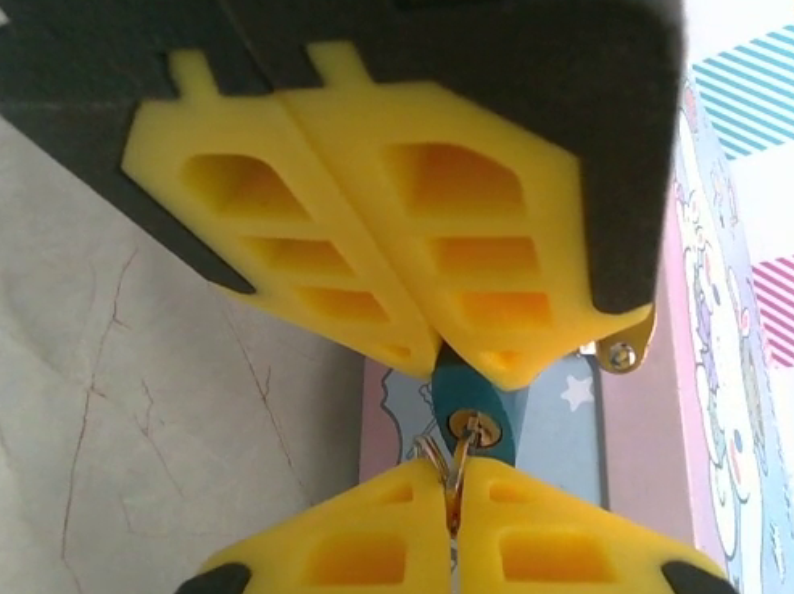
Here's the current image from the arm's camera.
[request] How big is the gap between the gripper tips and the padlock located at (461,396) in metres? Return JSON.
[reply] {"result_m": 0.016}
